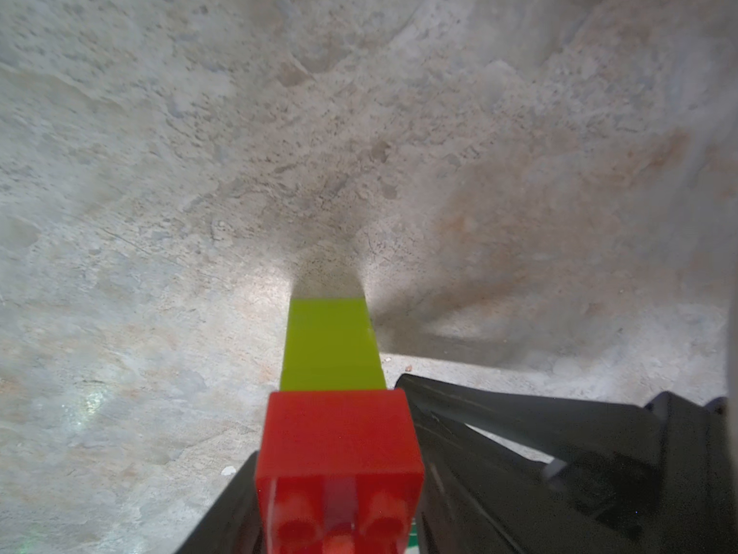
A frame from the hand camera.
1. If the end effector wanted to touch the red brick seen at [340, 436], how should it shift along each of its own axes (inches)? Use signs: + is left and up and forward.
(0.1, 1.2, -0.6)
